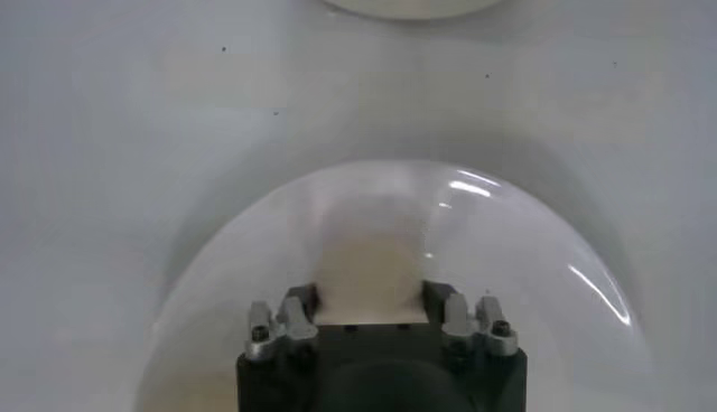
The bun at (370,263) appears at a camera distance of 0.233 m.
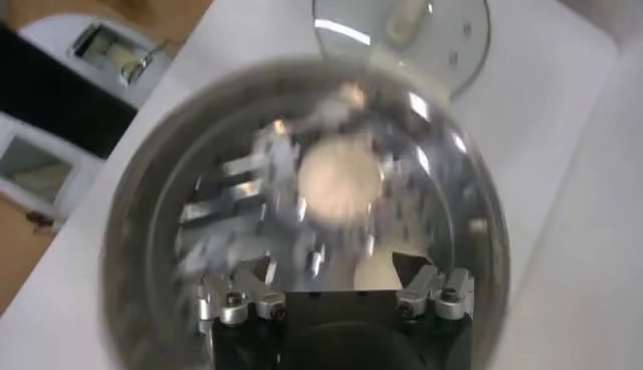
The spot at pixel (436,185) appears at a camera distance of 0.324 m.
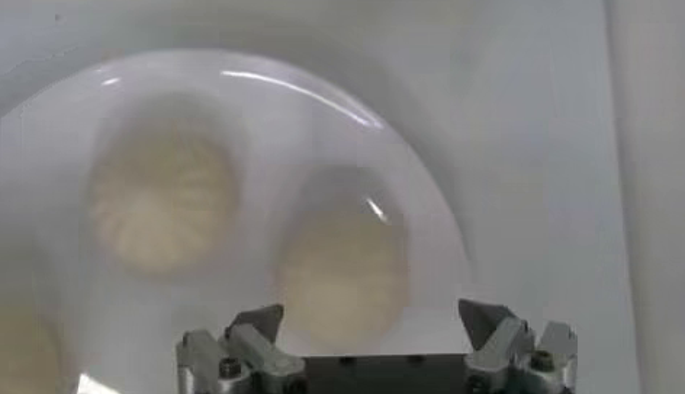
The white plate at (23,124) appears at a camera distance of 0.276 m.
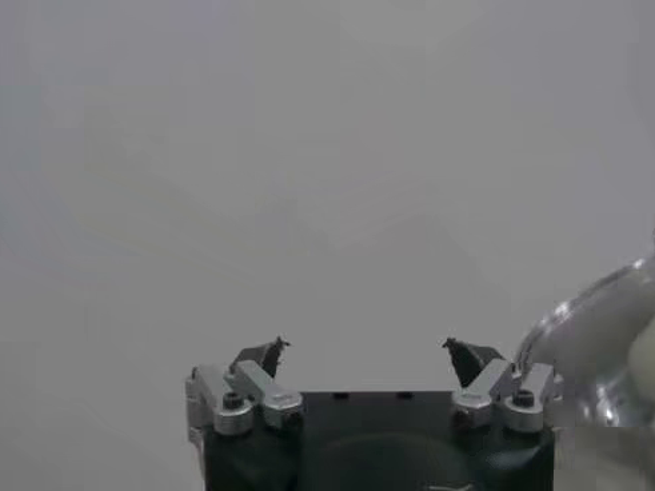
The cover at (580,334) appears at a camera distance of 0.335 m.
